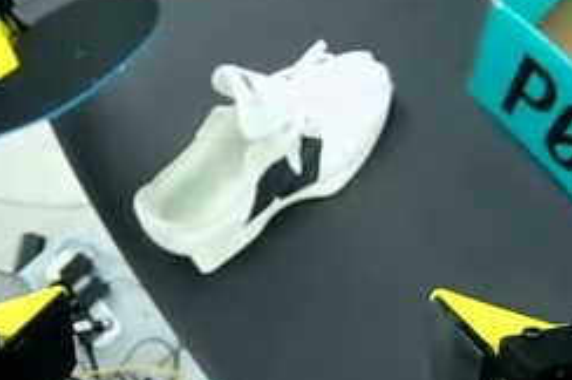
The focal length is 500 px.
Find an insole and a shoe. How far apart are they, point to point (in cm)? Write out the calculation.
Insole: pixel (78, 45), depth ~ 34.2 cm
Shoe: pixel (291, 134), depth ~ 44.4 cm
Difference in the image plane ~ 17.4 cm
Depth difference = 44.4 - 34.2 = 10.2 cm
Straight-line distance = sqrt(difference in the image plane**2 + depth difference**2) = sqrt(17.4**2 + 10.2**2) = 20.2 cm
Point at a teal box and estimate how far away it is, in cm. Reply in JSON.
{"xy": [559, 97], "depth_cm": 37.7}
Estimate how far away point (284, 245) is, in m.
0.496
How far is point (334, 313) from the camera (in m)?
0.455
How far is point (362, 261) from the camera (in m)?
0.471
